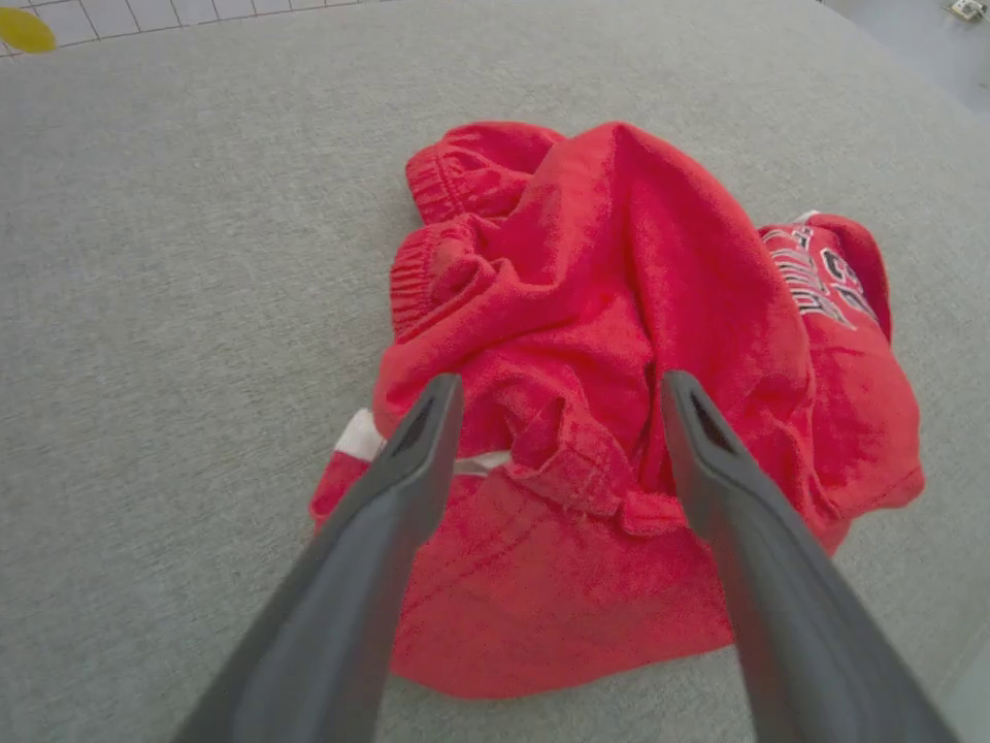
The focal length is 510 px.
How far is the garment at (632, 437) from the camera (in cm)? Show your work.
Physical size: about 16.4 cm
Opposite edges: (562, 686), (708, 174)
Size in pixels = sqrt((708 - 562)^2 + (686 - 174)^2) = 532 px
Depth = focal length * physical size / size in pixels = 510 * 16.4 / 532 = 15.7 cm
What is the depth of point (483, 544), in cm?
14.0
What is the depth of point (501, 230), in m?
0.178
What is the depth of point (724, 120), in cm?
30.9
